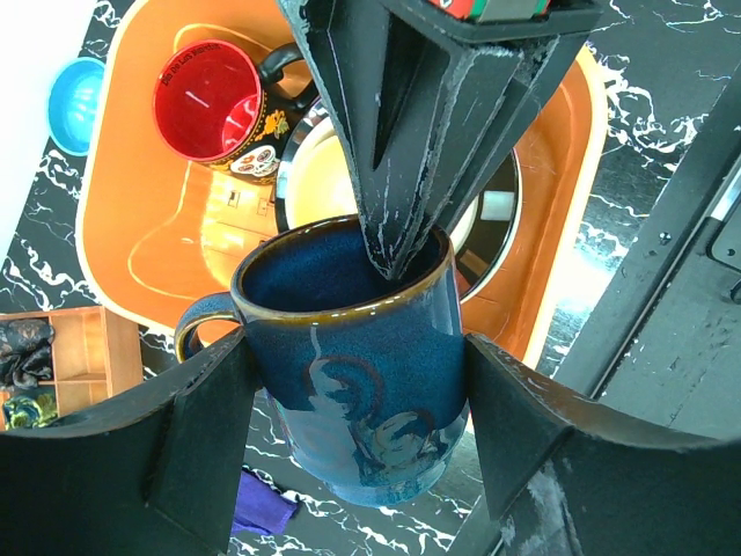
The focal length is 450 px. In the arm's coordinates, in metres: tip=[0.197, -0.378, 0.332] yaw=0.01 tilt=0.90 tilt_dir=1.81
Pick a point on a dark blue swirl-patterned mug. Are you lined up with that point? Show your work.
Dark blue swirl-patterned mug: at (359, 352)
Where the gripper would land if lowered vertically: (366, 340)
Error right in the picture ≈ 0.012 m
Error up in the picture ≈ 0.003 m
Picture right, in the arm's axes = (cos(yaw), sin(yaw)) = (cos(0.01), sin(0.01)) = (1.000, 0.010)
Picture up, in the arm's axes = (-sin(yaw), cos(yaw)) = (-0.010, 1.000)
Move = error right × picture right + error up × picture up = 0.012 × (1.000, 0.010) + 0.003 × (-0.010, 1.000) = (0.012, 0.003) m
New position = tip + move = (0.197, -0.378) + (0.012, 0.003) = (0.209, -0.375) m
Length of the move = √(0.012² + 0.003²) = 0.012 m
Lined up (within 0.02 m)? 0.012 < 0.02, so yes
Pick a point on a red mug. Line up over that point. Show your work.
Red mug: at (222, 116)
Where the gripper would land if lowered vertically: (366, 340)
Error right in the picture ≈ -0.232 m
Error up in the picture ≈ 0.189 m
Picture right, in the arm's axes = (cos(yaw), sin(yaw)) = (cos(0.01), sin(0.01)) = (1.000, 0.010)
Picture up, in the arm's axes = (-sin(yaw), cos(yaw)) = (-0.010, 1.000)
Move = error right × picture right + error up × picture up = -0.232 × (1.000, 0.010) + 0.189 × (-0.010, 1.000) = (-0.234, 0.187) m
New position = tip + move = (0.197, -0.378) + (-0.234, 0.187) = (-0.037, -0.191) m
Length of the move = √((-0.234)² + 0.187²) = 0.300 m
Lined up to begin with (within 0.02 m)? 0.300 ≥ 0.02, so no
